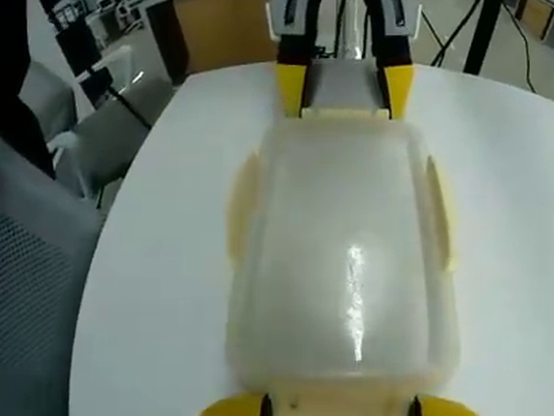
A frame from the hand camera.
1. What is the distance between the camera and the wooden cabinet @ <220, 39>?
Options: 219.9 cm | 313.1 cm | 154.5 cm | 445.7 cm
154.5 cm
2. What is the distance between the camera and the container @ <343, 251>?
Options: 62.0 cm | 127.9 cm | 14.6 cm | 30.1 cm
14.6 cm
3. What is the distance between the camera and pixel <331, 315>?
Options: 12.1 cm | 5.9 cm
12.1 cm
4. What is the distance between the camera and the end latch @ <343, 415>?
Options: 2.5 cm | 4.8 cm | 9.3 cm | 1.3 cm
9.3 cm
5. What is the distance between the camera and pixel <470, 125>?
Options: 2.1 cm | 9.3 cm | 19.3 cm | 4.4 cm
19.3 cm
